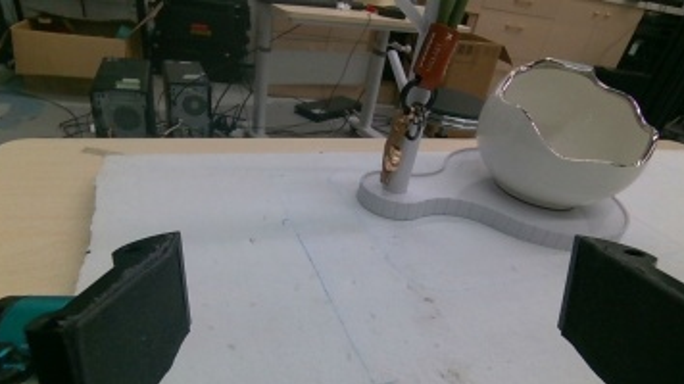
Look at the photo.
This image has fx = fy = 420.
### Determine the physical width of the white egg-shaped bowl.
4.9 inches.

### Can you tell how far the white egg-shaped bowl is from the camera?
15.5 inches.

